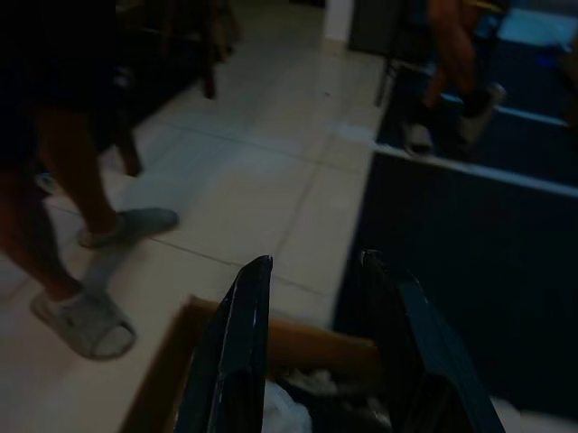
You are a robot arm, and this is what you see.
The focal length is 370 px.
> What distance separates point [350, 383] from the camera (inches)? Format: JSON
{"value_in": 28.3}
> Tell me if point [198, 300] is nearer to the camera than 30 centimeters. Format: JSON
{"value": false}
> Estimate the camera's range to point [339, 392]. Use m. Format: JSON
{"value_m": 0.699}
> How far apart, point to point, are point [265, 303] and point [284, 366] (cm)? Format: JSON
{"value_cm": 73.2}
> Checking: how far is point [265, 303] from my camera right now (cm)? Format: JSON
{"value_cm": 8.9}
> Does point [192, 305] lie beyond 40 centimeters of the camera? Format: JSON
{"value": true}
